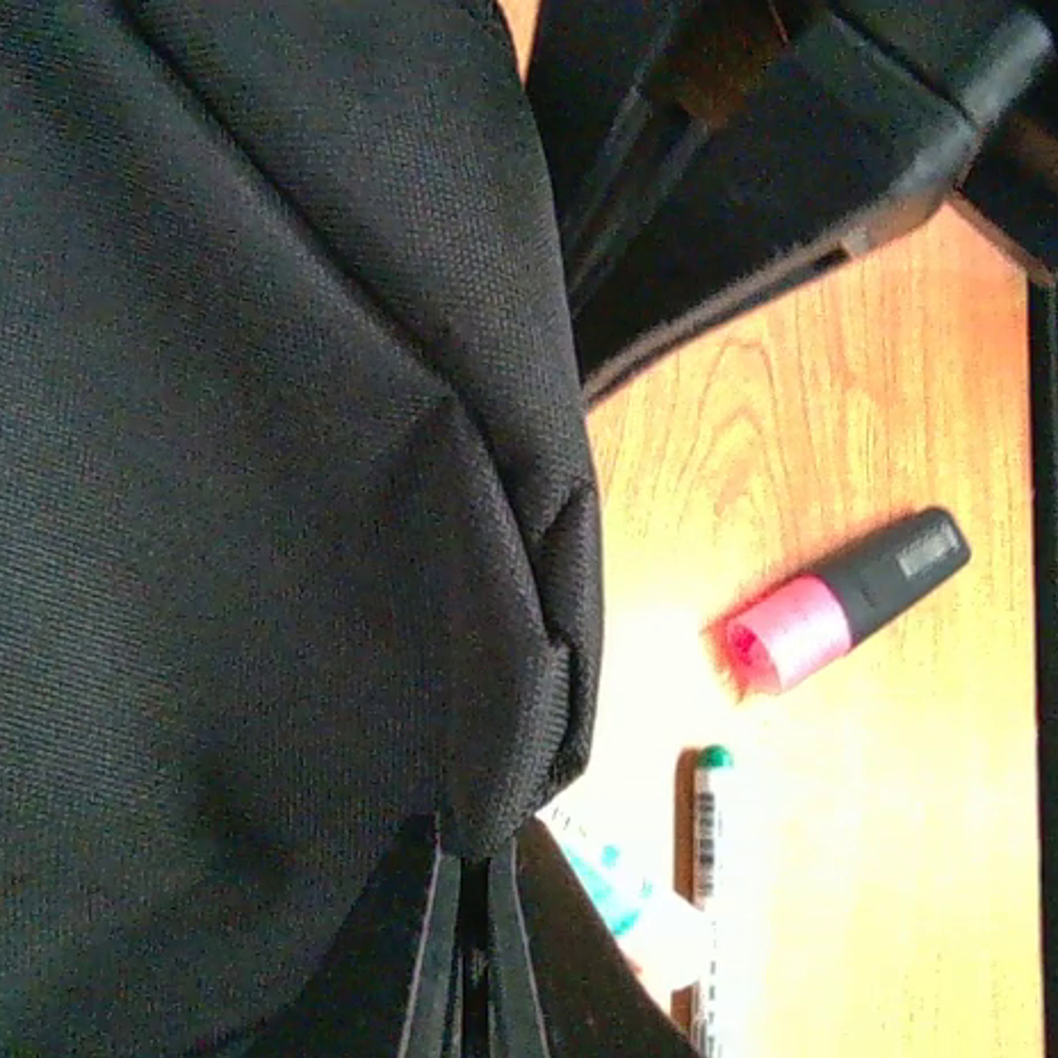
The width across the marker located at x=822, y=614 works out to 2.6 centimetres.
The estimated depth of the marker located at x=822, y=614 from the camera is 26.6 centimetres.
